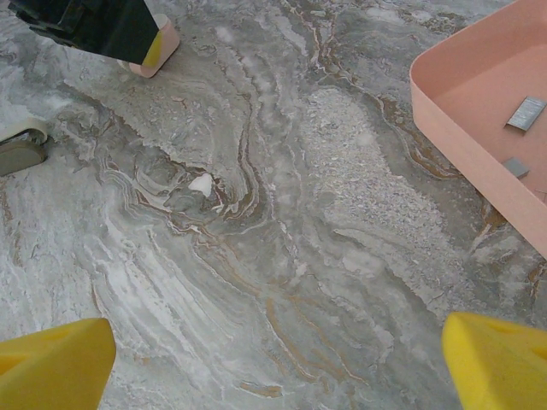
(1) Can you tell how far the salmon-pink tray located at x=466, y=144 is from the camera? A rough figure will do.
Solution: About 7 inches.
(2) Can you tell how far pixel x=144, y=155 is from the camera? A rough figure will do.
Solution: About 11 inches.
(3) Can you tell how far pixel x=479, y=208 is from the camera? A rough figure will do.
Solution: About 8 inches.
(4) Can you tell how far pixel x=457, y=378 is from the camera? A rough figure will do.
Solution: About 3 inches.
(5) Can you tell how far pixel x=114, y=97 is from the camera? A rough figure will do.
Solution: About 13 inches.
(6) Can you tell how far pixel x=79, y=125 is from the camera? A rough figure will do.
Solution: About 13 inches.
